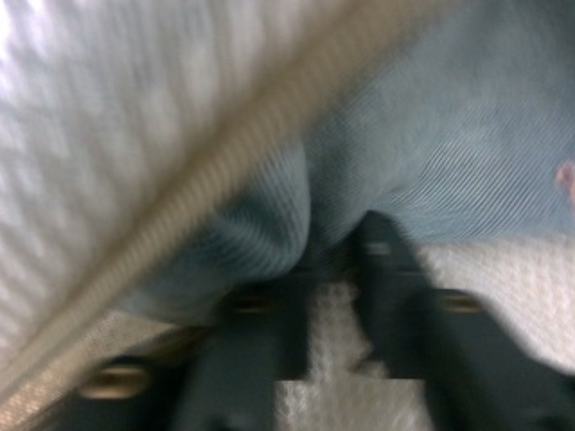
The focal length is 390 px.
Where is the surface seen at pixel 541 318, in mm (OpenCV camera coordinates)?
(70, 29, 105)

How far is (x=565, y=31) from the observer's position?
12.1 cm

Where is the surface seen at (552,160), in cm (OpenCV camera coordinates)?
(8.2, -1.7, 11.8)

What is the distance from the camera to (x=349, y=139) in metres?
0.10

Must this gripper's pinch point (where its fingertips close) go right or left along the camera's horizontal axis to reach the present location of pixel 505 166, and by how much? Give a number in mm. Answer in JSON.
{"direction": "right", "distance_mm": 52}

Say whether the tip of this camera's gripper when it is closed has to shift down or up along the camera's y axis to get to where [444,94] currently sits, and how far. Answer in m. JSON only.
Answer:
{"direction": "up", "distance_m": 0.044}

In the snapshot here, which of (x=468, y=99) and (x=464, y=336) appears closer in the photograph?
(x=464, y=336)

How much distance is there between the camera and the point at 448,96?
4.57 inches

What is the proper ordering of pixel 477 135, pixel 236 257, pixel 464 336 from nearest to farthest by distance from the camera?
pixel 464 336, pixel 236 257, pixel 477 135

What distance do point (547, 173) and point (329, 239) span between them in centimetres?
7.3

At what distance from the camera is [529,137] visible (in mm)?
120

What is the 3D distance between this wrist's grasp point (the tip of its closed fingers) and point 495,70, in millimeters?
76

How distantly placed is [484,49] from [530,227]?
5.7cm

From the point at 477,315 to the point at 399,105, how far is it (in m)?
0.07

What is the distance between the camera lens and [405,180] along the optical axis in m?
0.11

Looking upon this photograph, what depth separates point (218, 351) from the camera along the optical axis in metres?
0.06

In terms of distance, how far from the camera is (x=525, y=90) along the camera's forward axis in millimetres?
124

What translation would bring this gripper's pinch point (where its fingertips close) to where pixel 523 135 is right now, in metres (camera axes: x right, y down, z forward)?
(0.061, -0.033, 0.007)

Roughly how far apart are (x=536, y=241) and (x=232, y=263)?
0.09m

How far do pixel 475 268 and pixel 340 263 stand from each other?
0.04 m

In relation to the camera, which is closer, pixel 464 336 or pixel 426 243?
pixel 464 336

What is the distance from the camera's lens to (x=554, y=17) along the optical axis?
0.12 metres

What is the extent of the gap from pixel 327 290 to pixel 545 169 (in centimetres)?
7.9

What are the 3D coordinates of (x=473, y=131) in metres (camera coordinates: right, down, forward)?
(0.057, -0.026, 0.117)

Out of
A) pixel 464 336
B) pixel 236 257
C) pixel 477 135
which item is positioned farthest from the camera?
pixel 477 135

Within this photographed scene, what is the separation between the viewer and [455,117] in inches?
4.61
